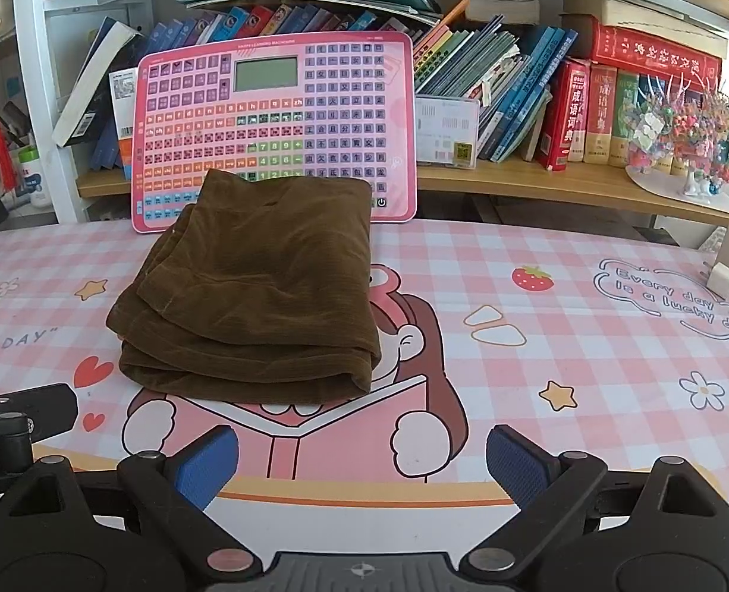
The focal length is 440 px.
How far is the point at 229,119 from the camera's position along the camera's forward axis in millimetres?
435

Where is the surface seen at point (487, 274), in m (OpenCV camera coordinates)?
(0.106, -0.019, 0.375)

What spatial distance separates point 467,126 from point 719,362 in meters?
0.352

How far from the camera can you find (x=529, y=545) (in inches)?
2.21

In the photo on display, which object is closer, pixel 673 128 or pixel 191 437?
pixel 191 437

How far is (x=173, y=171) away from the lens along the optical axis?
0.441 m

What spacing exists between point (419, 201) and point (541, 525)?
1.593 ft

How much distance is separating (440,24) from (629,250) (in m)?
0.328

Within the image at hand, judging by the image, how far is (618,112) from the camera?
50.3cm

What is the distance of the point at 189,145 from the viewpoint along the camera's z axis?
1.436 feet

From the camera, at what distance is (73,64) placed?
466mm

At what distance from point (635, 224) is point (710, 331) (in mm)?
420

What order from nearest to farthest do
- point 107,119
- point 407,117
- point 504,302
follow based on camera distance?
point 504,302 < point 407,117 < point 107,119

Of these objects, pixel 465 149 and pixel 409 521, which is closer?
pixel 409 521

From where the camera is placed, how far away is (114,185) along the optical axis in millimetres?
496

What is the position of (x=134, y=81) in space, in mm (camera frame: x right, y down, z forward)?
(-267, -257, 427)

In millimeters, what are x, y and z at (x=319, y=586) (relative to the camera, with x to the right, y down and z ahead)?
(-6, 38, 49)

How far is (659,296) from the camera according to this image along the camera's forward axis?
0.352m

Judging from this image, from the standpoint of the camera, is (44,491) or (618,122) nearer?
(44,491)

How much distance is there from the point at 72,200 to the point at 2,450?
54.0 centimetres

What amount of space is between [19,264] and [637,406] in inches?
24.95

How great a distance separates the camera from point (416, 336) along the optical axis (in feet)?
1.005

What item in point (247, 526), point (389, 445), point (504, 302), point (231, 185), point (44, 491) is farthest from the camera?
point (231, 185)
